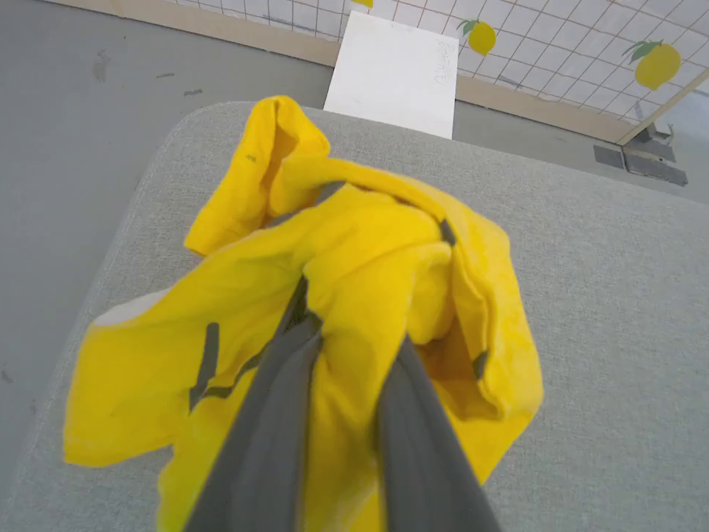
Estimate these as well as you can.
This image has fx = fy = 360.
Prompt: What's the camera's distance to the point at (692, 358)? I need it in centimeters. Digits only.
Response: 27.5

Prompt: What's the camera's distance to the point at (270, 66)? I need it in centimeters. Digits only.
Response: 78.1

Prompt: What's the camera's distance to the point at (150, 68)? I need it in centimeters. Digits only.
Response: 73.2

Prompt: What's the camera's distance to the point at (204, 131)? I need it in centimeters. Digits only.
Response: 30.3

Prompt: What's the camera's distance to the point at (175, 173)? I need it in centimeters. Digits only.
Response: 28.3

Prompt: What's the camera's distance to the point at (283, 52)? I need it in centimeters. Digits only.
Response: 78.5

